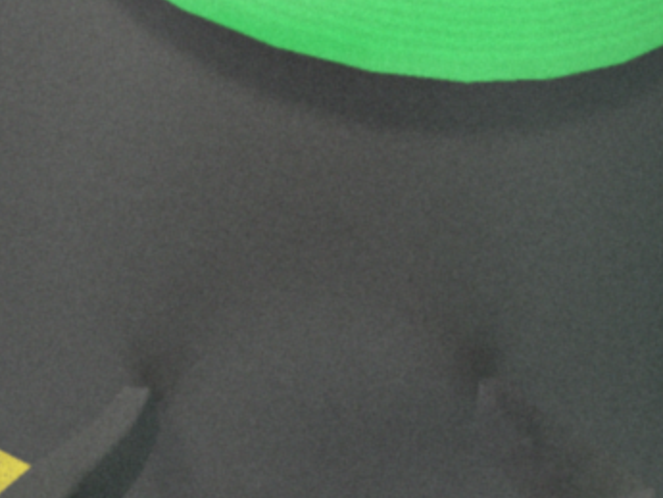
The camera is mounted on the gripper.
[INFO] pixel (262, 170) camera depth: 0.109 metres.
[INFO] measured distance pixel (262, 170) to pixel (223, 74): 0.023 metres.
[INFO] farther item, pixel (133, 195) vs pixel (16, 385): Pixel (16, 385).
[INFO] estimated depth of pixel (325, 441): 0.149 metres.
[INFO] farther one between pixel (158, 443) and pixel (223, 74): Pixel (158, 443).
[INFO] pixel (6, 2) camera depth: 0.086 metres.
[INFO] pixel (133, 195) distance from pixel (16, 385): 0.084 metres.
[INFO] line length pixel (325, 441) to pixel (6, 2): 0.148 metres.
